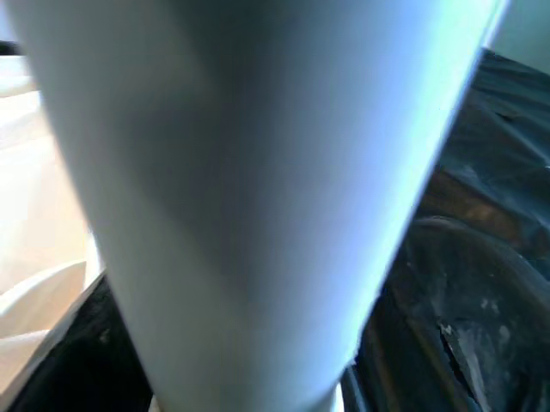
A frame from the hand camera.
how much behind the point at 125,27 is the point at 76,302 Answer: 2.1 cm.
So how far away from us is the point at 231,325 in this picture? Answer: 6.0 cm.
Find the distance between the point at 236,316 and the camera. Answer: 5.9 cm.
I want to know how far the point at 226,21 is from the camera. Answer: 4.3 cm.
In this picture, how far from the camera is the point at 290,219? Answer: 5.4 cm.
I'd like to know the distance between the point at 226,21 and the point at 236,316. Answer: 4.5 cm.
